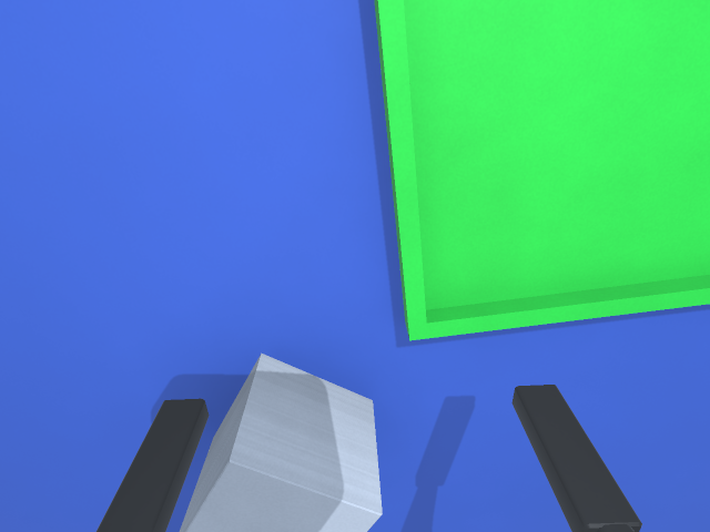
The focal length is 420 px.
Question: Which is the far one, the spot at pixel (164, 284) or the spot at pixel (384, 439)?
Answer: spot at pixel (384, 439)

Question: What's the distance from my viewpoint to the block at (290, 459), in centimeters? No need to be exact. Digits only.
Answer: 12

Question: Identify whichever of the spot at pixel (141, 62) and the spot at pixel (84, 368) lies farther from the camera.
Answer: spot at pixel (84, 368)

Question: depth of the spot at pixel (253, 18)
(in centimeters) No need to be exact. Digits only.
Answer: 10

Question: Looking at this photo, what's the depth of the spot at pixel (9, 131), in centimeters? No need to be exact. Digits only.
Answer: 11

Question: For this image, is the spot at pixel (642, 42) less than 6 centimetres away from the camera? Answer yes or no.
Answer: no

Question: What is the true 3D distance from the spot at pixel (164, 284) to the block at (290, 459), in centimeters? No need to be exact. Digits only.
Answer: 7

